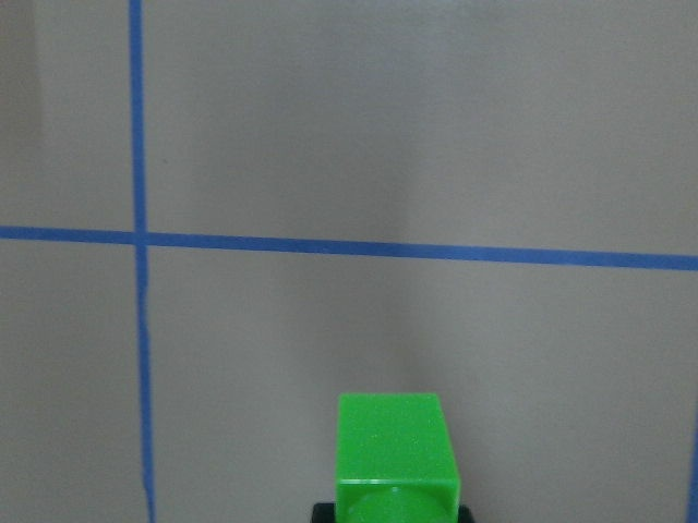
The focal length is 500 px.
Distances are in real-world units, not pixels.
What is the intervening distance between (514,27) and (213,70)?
0.672ft

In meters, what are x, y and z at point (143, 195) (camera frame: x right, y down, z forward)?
(-0.153, -0.047, 0.372)

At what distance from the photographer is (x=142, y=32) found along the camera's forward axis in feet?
1.171

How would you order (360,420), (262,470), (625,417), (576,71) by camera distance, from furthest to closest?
(262,470) → (625,417) → (576,71) → (360,420)

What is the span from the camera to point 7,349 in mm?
401

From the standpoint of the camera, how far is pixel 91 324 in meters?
0.389

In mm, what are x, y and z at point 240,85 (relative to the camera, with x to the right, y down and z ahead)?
(-77, -122, 353)

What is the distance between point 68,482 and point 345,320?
26.7 cm

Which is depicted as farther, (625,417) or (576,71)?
(625,417)

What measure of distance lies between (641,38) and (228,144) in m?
0.280

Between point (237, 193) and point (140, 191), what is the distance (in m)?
0.074

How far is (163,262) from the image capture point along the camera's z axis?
1.234 feet

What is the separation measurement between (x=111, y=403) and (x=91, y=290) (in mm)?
91

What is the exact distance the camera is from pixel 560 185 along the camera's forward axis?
0.334 metres

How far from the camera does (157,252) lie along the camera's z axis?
376mm

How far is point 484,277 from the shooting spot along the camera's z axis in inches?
13.71

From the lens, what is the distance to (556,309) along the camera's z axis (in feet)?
1.132

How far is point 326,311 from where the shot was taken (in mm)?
366

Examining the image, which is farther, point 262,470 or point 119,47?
point 262,470

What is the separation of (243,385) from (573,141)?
0.949 ft

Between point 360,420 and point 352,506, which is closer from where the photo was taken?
point 352,506

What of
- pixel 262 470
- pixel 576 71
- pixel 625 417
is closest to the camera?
pixel 576 71

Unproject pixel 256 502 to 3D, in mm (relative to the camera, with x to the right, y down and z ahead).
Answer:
(-73, 189, 391)
